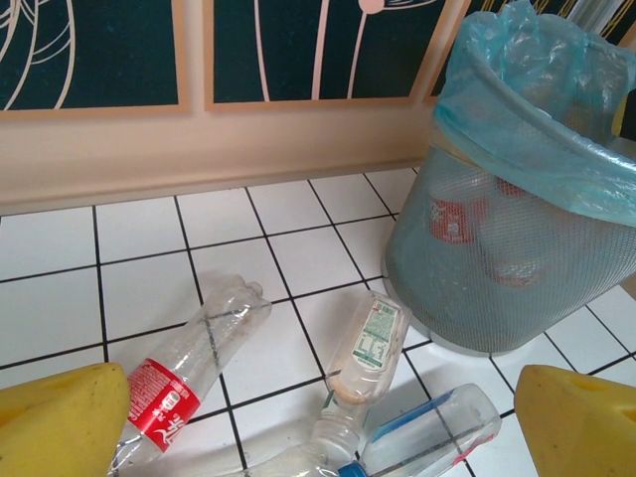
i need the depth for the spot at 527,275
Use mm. 329 mm.
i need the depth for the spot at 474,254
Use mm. 351 mm.
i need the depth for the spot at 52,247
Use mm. 446 mm.
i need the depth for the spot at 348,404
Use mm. 357 mm.
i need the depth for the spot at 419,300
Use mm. 434 mm.
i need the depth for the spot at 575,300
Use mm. 344 mm.
